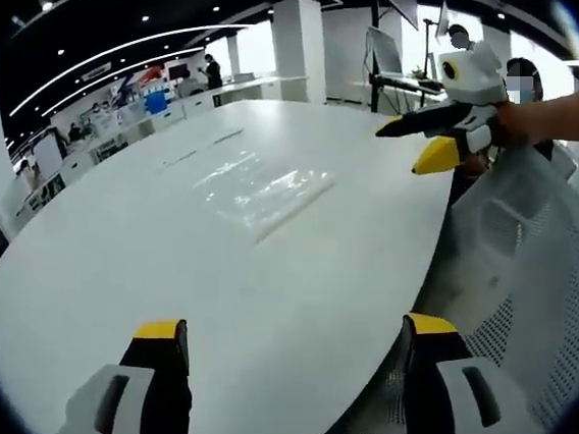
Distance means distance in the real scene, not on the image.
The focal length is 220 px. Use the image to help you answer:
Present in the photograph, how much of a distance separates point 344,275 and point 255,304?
0.093 m

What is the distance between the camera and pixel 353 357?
0.475ft

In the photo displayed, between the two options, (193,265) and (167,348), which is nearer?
(167,348)

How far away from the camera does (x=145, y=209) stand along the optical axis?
34.4 cm

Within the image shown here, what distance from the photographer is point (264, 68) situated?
436.3 centimetres

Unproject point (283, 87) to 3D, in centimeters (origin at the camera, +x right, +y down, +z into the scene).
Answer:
(-11.5, -248.3, 359.9)

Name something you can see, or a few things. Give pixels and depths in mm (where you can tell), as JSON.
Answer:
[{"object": "white oval table", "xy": [164, 272], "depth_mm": 228}, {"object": "white pillar", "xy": [297, 38], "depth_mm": 3314}, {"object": "clear resealable bag", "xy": [260, 187]}, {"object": "white mesh chair", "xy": [531, 272]}]

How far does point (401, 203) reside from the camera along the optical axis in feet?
0.961

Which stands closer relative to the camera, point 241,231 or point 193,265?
point 193,265

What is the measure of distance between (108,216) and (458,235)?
0.629 meters

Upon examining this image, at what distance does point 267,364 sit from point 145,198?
0.395m

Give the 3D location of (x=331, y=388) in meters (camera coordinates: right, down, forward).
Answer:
(0.032, 0.133, 0.126)

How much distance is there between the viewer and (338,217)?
28.1cm

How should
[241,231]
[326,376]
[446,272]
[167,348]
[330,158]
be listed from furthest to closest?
[330,158]
[241,231]
[446,272]
[326,376]
[167,348]

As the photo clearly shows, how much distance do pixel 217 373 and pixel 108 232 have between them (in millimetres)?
338

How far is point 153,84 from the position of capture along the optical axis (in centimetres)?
370.9

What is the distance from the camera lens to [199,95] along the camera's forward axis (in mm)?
2388

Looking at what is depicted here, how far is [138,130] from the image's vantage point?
2.431 m
